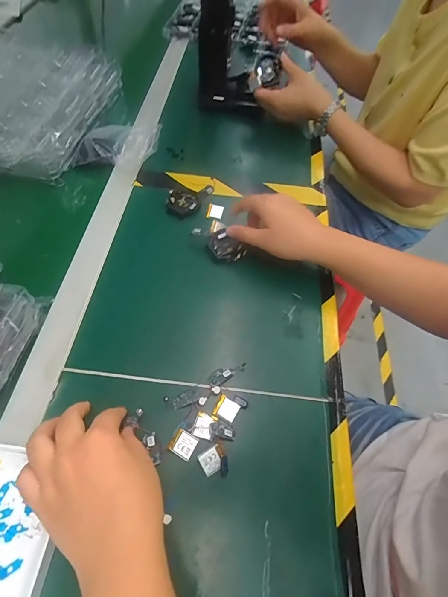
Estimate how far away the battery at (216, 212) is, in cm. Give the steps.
Opposite edges: (207, 210), (222, 214)
Real size ≈ 2.3 cm
Apparent size = √((222 - 207)² + (214 - 210)²) = 16 px
Focal length ≈ 320 px
Depth = focal length · real size / apparent size = 320 · 2.3 / 16 = 46.0 cm
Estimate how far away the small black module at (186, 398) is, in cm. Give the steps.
Opposite edges: (172, 405), (199, 392)
Real size ≈ 3.1 cm
Apparent size = √((199 - 172)² + (405 - 392)²) = 30 px
Depth = focal length · real size / apparent size = 320 · 3.1 / 30 = 33.1 cm
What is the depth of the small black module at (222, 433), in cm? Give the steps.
Opposite edges: (210, 429), (234, 433)
Real size ≈ 2.5 cm
Apparent size = √((234 - 210)² + (433 - 429)²) = 24 px
Depth = focal length · real size / apparent size = 320 · 2.5 / 24 = 33.3 cm
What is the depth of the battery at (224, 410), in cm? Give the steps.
Opposite edges: (216, 403), (236, 415)
Real size ≈ 2.3 cm
Apparent size = √((236 - 216)² + (415 - 403)²) = 23 px
Depth = focal length · real size / apparent size = 320 · 2.3 / 23 = 32.0 cm
